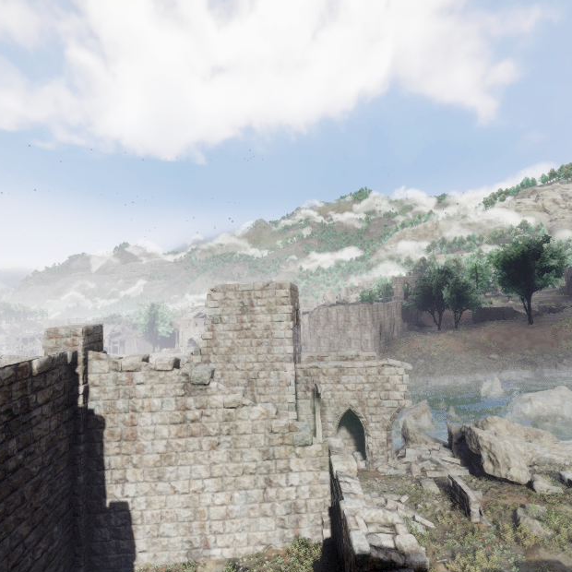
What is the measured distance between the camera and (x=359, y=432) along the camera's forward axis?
61.6 ft

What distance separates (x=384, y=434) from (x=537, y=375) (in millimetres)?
28286

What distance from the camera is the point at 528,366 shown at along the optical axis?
3463 cm

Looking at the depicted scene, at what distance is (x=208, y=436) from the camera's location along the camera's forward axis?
34.1 feet

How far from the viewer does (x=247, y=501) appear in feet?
33.8

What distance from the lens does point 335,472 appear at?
30.4ft

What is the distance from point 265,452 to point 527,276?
4591 centimetres

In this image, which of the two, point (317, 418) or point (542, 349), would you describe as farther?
point (542, 349)

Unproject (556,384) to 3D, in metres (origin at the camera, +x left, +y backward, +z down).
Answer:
(-27.90, -30.52, 10.25)

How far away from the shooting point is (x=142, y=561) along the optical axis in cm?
1006

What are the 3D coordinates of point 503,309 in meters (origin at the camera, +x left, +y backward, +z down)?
(-37.83, -51.65, 4.31)

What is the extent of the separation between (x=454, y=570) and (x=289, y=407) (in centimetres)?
824

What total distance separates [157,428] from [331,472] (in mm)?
6282

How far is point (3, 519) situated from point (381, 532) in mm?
9273

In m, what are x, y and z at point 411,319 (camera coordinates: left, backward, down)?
(-26.00, -61.57, 7.26)

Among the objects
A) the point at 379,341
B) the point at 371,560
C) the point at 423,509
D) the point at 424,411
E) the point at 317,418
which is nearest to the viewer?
the point at 371,560

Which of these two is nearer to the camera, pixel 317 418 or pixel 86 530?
pixel 86 530

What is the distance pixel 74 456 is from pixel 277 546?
302 inches

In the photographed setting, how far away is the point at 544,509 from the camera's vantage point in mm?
10364

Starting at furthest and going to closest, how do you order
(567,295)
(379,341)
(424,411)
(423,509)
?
1. (567,295)
2. (379,341)
3. (424,411)
4. (423,509)

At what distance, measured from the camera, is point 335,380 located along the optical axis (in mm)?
15958

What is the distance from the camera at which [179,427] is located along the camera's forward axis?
10369 millimetres

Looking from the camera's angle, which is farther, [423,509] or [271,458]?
[423,509]
